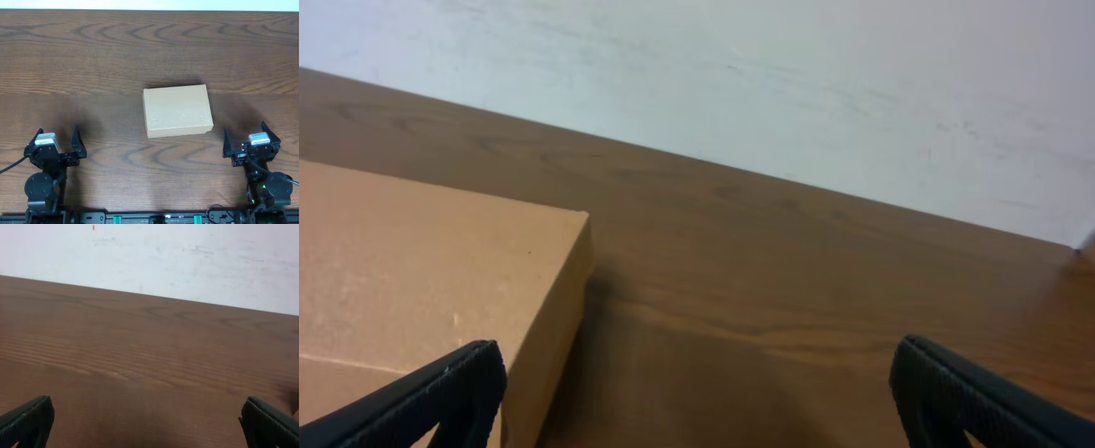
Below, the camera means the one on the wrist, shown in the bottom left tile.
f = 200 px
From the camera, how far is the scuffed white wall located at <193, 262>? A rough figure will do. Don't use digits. Fifty-four centimetres.
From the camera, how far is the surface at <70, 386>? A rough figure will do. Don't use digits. Thirty centimetres.
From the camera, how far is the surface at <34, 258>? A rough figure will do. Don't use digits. Fifty-nine centimetres.
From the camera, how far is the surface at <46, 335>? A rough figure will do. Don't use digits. Forty centimetres.
